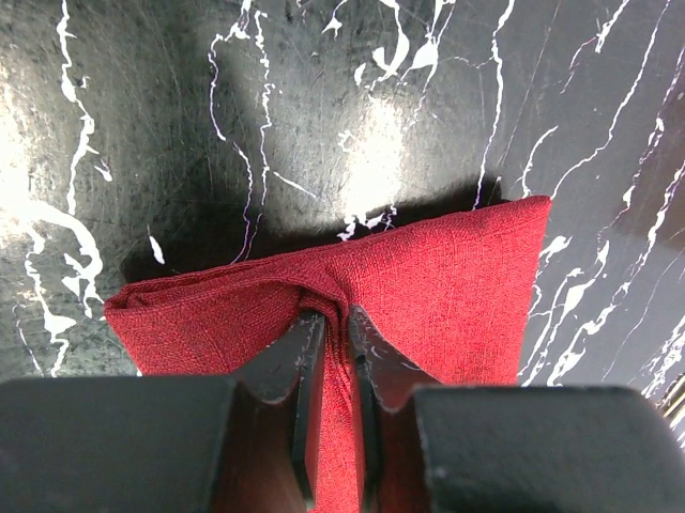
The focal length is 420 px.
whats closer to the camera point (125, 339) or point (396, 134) point (125, 339)
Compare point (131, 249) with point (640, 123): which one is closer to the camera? point (131, 249)
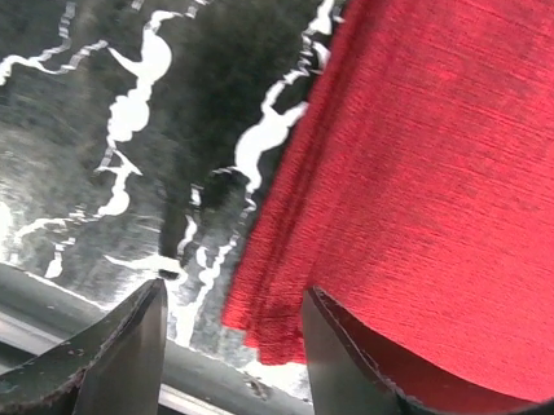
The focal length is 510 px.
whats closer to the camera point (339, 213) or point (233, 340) point (339, 213)
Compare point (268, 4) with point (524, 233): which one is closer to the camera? point (268, 4)
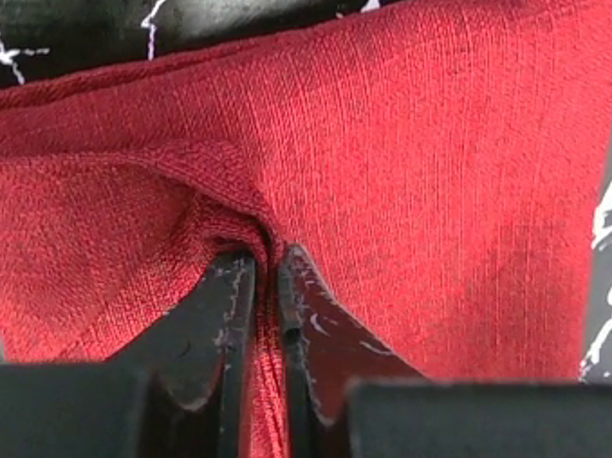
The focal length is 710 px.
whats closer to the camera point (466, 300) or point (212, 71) point (212, 71)
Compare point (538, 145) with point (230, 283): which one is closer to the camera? point (230, 283)
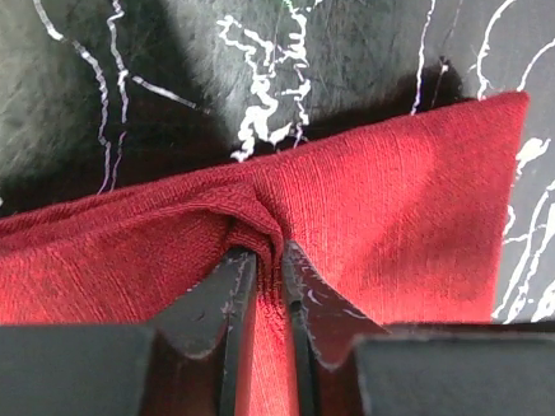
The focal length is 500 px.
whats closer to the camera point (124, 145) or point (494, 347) point (494, 347)
